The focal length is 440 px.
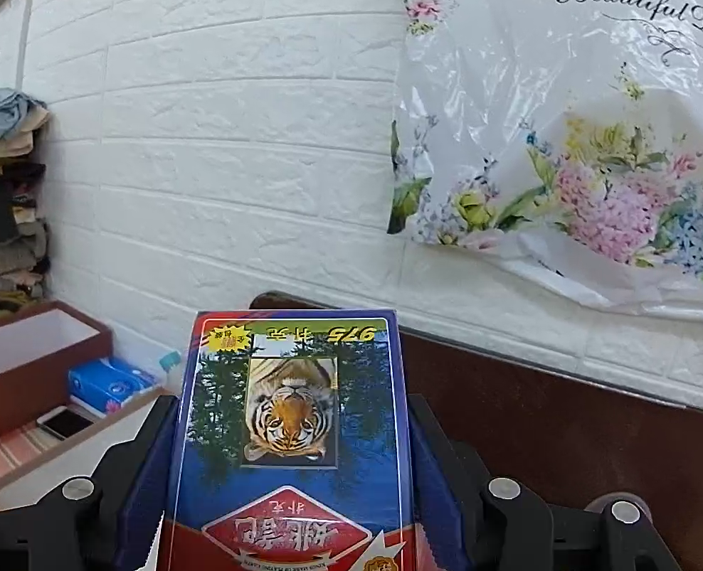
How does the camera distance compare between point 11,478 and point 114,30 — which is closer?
point 11,478

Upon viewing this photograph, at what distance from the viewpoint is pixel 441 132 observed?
1.125 ft

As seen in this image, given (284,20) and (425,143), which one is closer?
(425,143)

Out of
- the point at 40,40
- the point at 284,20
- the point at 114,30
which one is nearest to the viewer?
the point at 284,20

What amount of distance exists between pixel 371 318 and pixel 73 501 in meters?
0.087

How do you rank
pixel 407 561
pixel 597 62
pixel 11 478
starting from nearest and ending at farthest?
pixel 407 561 < pixel 597 62 < pixel 11 478

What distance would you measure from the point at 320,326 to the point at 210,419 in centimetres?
3.9

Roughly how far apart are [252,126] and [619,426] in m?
0.503

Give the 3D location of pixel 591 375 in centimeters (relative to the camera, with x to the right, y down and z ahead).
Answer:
(24.2, 8.7, 38.4)

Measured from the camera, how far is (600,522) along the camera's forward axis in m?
0.070

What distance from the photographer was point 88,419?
0.556 metres

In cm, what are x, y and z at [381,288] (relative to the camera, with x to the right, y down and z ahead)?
(3.1, 0.3, 45.3)

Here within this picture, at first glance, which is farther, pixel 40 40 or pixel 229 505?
pixel 40 40

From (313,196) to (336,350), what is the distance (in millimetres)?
364

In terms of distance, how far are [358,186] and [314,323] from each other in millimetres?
337

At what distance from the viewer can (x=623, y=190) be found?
0.295 metres

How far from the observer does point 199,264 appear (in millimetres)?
542

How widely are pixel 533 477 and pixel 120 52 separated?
0.771 meters

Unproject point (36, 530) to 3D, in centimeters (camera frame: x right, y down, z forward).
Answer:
(-5.5, 4.5, 5.4)

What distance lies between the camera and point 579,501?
38.2cm

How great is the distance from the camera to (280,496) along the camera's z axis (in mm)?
89

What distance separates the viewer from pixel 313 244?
47.2 cm

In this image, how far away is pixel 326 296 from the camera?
0.481 metres
